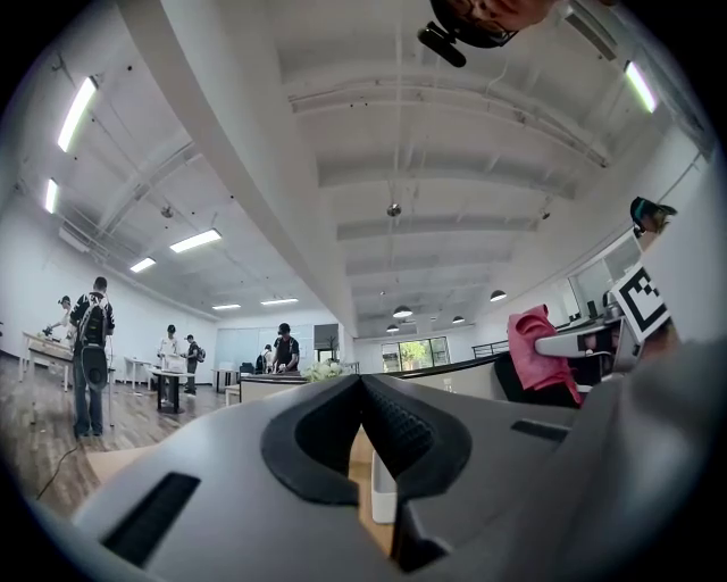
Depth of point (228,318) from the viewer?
Along the camera's viewing axis, point (228,318) is 502.9 cm out.
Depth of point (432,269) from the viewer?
Along the camera's viewing axis, point (432,269) is 468.9 cm out.
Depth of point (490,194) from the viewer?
Along the camera's viewing axis, point (490,194) is 258.5 cm out.
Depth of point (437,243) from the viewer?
Along the camera's viewing axis, point (437,243) is 387.0 cm out.
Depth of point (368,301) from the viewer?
Along the camera's viewing axis, point (368,301) is 584.2 cm out.
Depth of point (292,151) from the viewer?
Along the camera's viewing axis, point (292,151) is 140.1 cm out.
